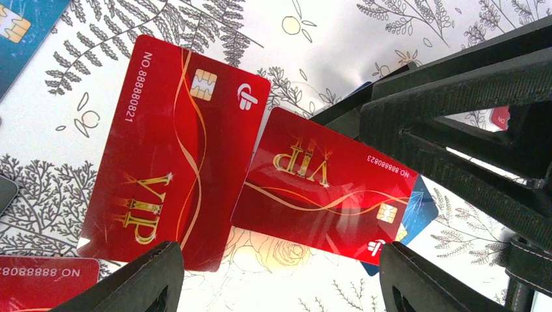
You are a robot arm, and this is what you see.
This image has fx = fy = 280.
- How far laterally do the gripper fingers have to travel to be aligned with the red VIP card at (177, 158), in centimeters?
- The horizontal offset in the image from the tool tip to the red VIP card at (177, 158) is 4.2 centimeters to the left.
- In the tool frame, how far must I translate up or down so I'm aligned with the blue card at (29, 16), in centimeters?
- The gripper's vertical error to the blue card at (29, 16), expressed in its own frame, is 7.4 centimeters up.
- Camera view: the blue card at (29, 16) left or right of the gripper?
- In the photo, the blue card at (29, 16) is found to the left of the gripper.
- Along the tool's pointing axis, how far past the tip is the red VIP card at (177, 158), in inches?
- For the fingertips to be even with the red VIP card at (177, 158), the arm must advance 1.1 inches.
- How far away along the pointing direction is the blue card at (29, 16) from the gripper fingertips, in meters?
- Measured along the approach axis, the fingertips are short of the blue card at (29, 16) by 0.031 meters.
